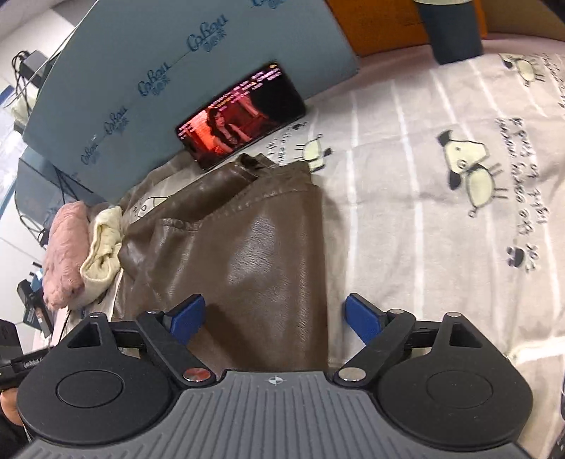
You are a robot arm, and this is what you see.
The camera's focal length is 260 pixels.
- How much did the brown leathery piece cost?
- Can't tell from the photo.
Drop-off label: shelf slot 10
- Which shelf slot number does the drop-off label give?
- The label gives shelf slot 10.
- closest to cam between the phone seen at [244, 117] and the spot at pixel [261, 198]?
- the spot at pixel [261, 198]
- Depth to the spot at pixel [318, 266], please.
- 15.2 centimeters
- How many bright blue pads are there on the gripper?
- Two.
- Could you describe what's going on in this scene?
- A black gripper reaches over a pale, striped cloth with cartoon prints, where a brown leathery piece lies crumpled between its jaws. A phone with a lit reddish screen rests near a large blue-grey panel, and a dark cup-like object stands at the top. Pink and cream fabrics and some equipment are visible on the left.
